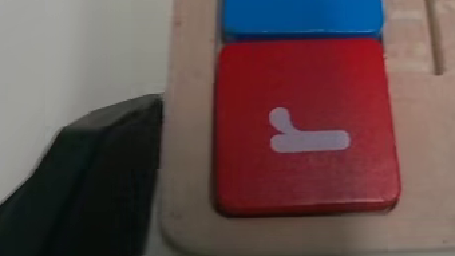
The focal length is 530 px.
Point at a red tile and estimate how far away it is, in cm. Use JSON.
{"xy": [304, 111], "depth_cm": 9.4}
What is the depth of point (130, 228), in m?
0.086
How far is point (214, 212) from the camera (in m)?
0.090
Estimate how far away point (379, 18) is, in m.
0.102
